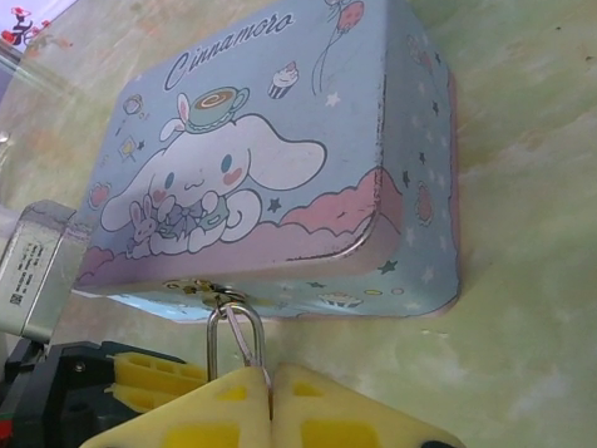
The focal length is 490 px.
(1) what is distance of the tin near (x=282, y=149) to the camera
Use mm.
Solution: 175 millimetres from the camera.
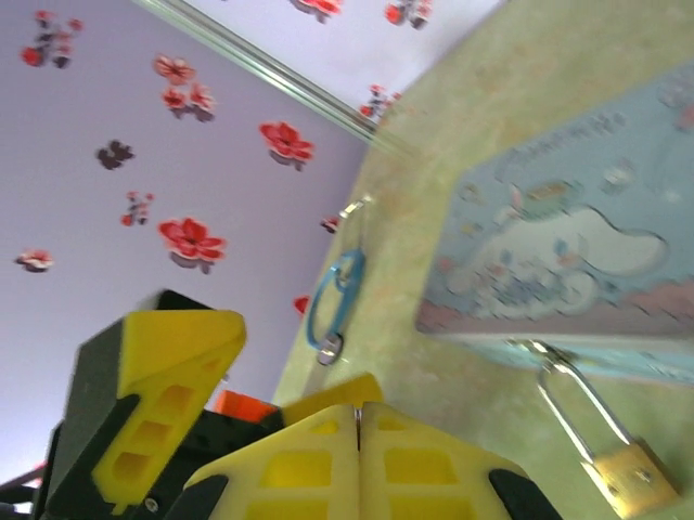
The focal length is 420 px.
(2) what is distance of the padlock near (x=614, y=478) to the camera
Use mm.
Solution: 191 millimetres from the camera.
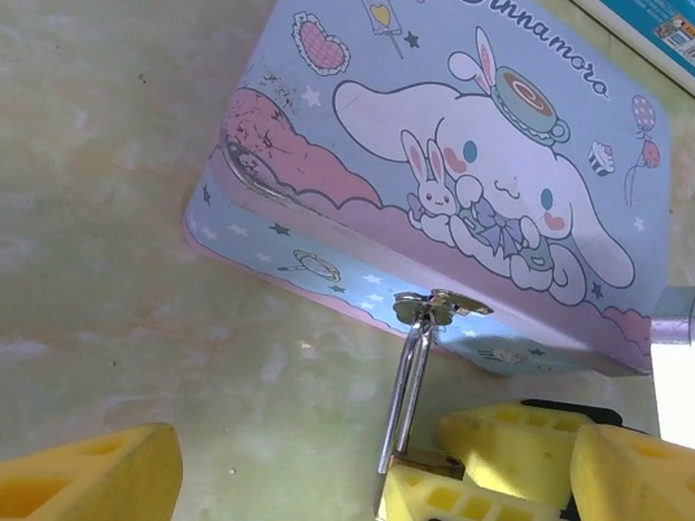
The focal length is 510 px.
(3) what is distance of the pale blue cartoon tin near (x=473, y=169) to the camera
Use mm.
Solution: 163 millimetres from the camera.
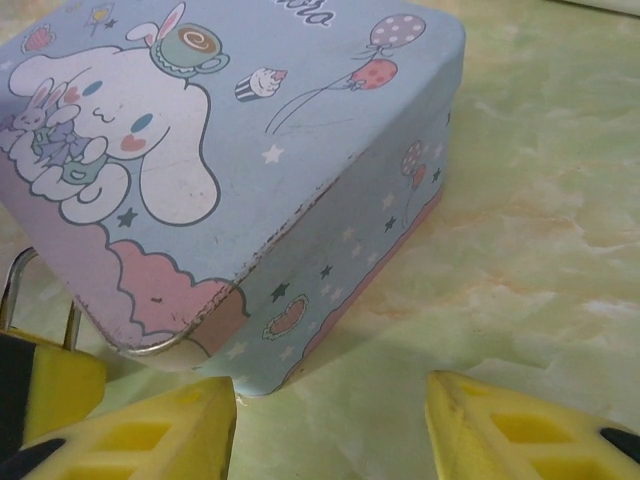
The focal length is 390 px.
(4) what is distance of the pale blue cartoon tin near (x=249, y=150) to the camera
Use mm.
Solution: 106 millimetres from the camera.
